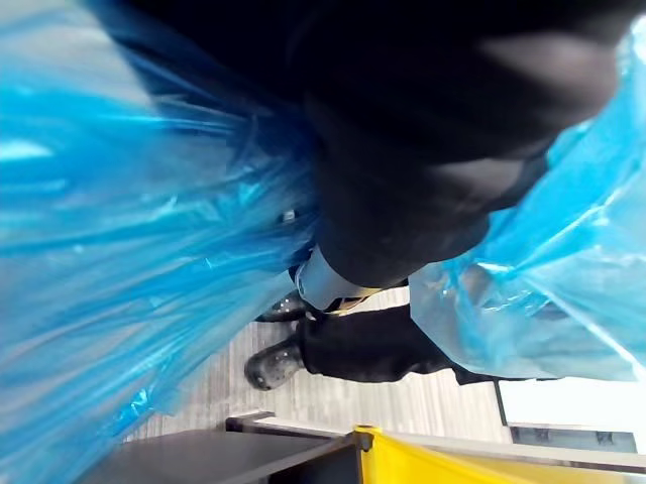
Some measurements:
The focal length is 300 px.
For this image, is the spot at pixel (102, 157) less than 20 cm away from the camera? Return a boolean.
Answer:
true
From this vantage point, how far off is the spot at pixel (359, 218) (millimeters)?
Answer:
The spot at pixel (359, 218) sits about 83 mm away.
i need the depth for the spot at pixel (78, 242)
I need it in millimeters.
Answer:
The spot at pixel (78, 242) sits about 89 mm away.
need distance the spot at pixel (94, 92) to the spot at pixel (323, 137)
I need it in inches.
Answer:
It comes to 2.3 in.
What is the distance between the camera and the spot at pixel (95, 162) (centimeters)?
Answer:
It's 8.2 cm away.
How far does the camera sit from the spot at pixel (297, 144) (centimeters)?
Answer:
The depth is 10.3 cm.
